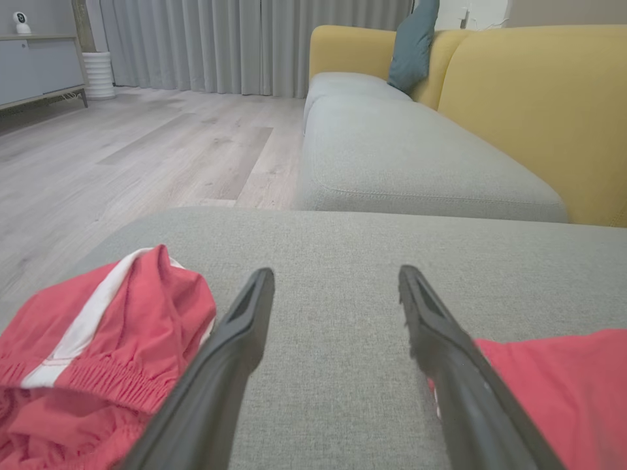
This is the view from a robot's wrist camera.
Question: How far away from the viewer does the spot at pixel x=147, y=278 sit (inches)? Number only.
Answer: 8.5

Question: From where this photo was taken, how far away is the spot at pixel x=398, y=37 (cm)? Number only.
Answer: 189.1

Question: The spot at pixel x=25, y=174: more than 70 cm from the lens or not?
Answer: yes

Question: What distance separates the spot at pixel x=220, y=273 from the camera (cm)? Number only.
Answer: 30.9

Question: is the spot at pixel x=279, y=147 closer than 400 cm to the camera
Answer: yes

